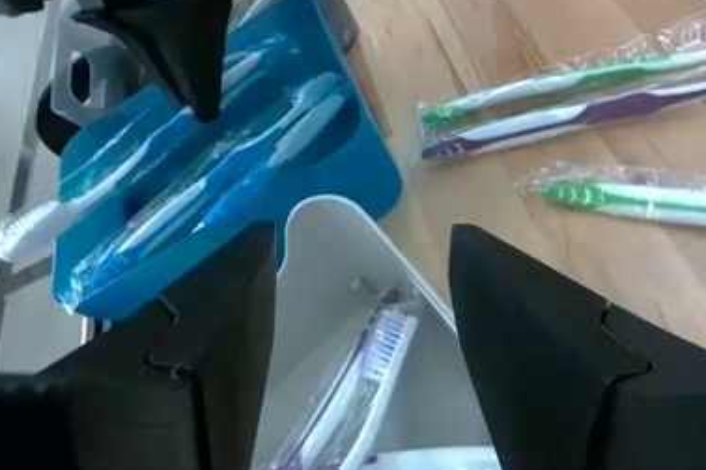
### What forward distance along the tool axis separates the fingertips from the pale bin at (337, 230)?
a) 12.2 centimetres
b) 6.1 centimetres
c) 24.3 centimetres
a

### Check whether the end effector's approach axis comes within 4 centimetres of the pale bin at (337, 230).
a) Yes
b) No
b

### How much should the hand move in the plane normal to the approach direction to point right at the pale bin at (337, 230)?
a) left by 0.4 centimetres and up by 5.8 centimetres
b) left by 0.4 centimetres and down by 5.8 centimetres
b

